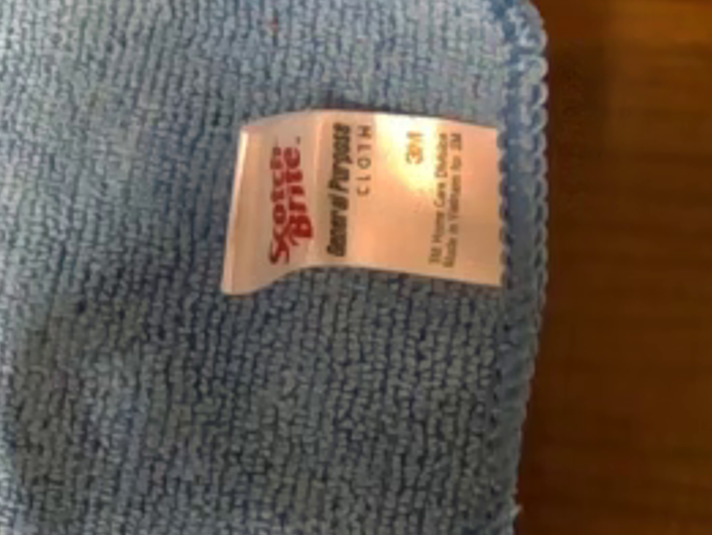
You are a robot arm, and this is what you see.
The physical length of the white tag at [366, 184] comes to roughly 0.032 meters.
